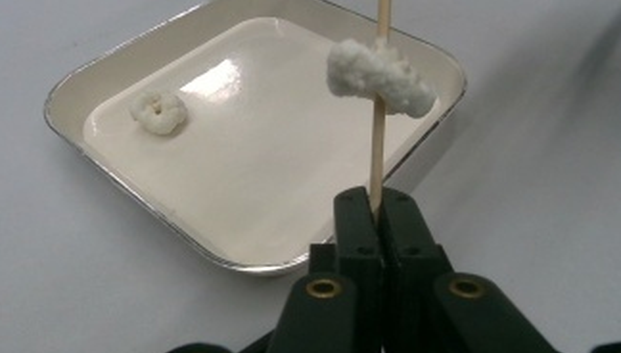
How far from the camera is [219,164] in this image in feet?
0.604

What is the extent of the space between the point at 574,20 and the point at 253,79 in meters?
0.204

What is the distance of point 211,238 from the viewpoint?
0.524 feet

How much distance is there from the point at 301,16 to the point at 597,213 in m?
0.184

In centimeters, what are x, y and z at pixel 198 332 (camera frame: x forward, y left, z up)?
(13.8, 3.7, -5.2)

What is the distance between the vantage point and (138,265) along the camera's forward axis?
0.155 m

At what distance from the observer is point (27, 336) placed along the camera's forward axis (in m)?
0.139

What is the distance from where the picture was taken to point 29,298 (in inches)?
5.80

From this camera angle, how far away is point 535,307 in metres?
0.140

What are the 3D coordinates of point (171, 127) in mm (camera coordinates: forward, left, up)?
(191, 62, 22)

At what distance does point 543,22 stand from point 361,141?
6.33 inches

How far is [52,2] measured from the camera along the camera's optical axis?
0.279 metres

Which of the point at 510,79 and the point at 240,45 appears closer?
the point at 510,79

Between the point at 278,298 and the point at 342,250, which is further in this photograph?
the point at 278,298

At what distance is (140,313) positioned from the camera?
0.143 m

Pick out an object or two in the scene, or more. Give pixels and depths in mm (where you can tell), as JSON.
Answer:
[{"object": "tray", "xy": [114, 173], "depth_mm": 159}, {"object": "thin wooden stick", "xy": [378, 148]}]

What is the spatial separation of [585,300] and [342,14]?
180 millimetres

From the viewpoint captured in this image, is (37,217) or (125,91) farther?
(125,91)
